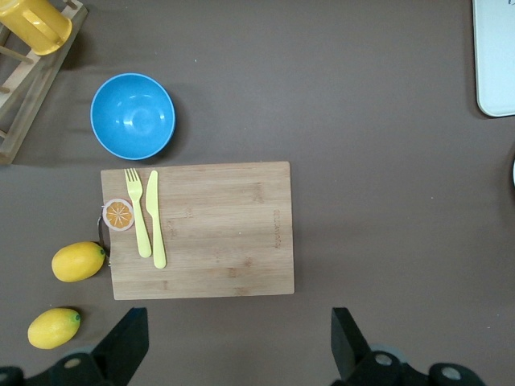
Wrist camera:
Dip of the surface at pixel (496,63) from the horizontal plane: 0 degrees
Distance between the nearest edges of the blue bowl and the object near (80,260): 6 inches
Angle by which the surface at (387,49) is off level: 0 degrees
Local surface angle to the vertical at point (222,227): 90 degrees
